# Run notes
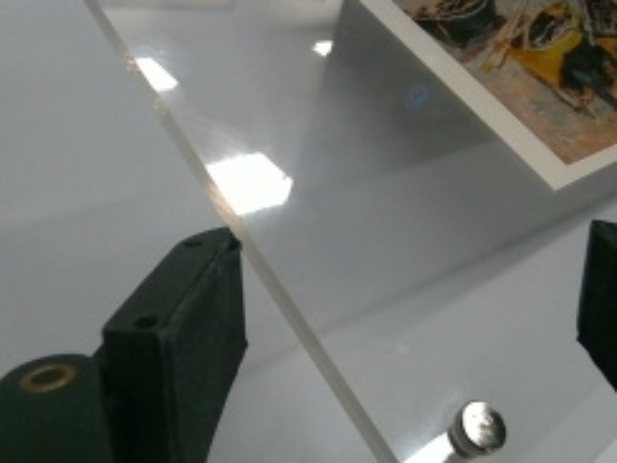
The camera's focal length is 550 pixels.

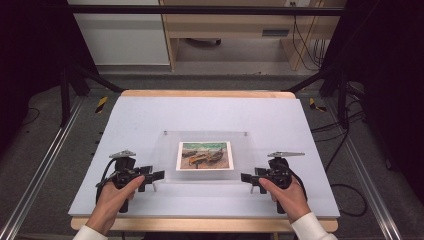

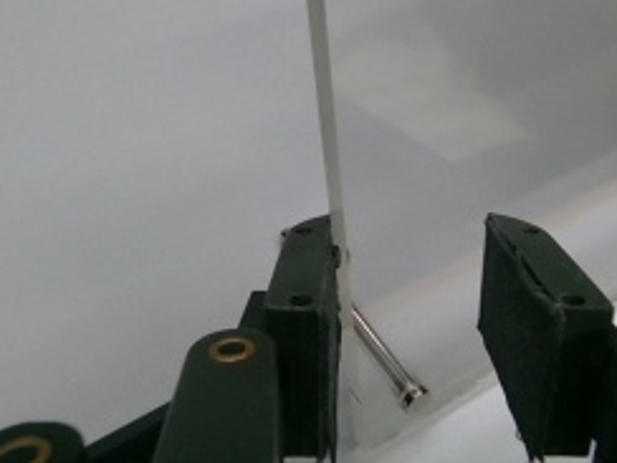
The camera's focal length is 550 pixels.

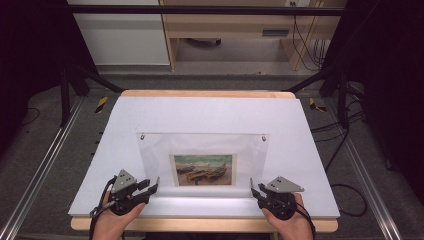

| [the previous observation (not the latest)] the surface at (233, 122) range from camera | 20 cm. |
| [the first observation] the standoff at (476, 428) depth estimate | 8 cm. |
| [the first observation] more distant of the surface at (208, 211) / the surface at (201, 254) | The surface at (208, 211). |
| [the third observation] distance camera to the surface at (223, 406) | 6 cm. |
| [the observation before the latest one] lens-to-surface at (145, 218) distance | 18 cm. |
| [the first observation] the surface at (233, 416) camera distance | 13 cm. |
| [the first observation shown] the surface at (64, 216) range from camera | 14 cm. |
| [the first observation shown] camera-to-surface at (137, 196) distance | 15 cm. |
